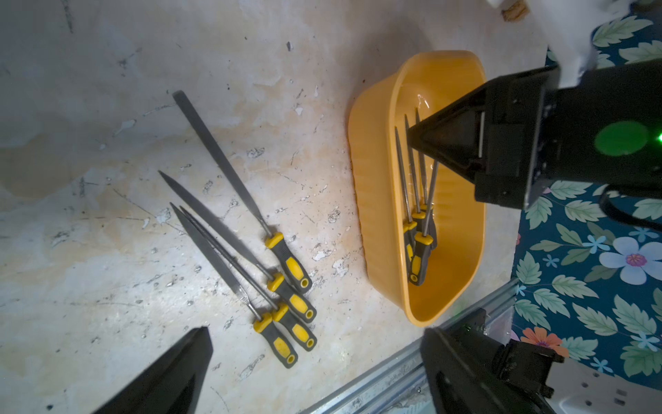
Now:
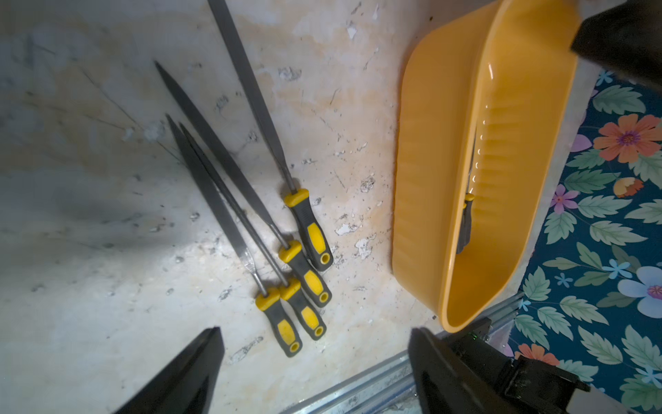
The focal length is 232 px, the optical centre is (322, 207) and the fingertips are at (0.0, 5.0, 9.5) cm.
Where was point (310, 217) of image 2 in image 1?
[287, 253]
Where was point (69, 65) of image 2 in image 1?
[106, 188]
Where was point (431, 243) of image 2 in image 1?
[388, 255]
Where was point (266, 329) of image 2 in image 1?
[266, 347]
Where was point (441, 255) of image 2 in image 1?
[397, 265]
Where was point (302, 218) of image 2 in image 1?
[280, 255]
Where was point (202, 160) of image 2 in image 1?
[198, 228]
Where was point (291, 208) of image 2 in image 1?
[271, 249]
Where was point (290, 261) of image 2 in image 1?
[276, 289]
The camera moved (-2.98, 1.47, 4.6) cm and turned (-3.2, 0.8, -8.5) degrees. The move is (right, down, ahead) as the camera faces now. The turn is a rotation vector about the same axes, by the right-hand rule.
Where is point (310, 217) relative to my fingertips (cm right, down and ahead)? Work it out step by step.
Same point in image 1: (287, 253)
Lens distortion: small
Corrected for the turn = (287, 253) rotated by (3.2, -0.8, 8.5) degrees = (279, 234)
Shift in x = 279 - 310 = -31 px
Pixels from centre = 279 - 322 = -43 px
Depth = (focal length * move right - pixels from centre * move ahead) / shift = (232 * (-2.98) - (-43) * 4.6) / (-31) = (-691.36 - (-197.8)) / (-31) = -493.56 / (-31) = 15.9 cm
Right of the camera = (x - centre x) * depth / focal length = (310 - 322) * 15.9 / 232 = -0.8 cm
Down from the camera = (y - centre y) * depth / focal length = (217 - 207) * 15.9 / 232 = 0.7 cm
From the fingertips = (right, down, depth) - fingertips = (-0.8, 0.7, 15.9) - (0.0, 5.0, 9.5) = (-0.8, -4.3, 6.4) cm
Between the fingers? no
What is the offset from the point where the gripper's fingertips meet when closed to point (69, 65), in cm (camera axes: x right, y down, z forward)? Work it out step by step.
Same point in image 1: (106, 188)
Lens distortion: small, but non-square pixels can throw off triangulation
Estimated depth ≈ 9.1 cm
Right of the camera ≈ -10.0 cm
Down from the camera ≈ -5.3 cm
From the fingertips = (right, down, depth) - fingertips = (-10.0, -5.3, 9.1) - (0.0, 5.0, 9.5) = (-10.0, -10.3, -0.4) cm
Between the fingers? no
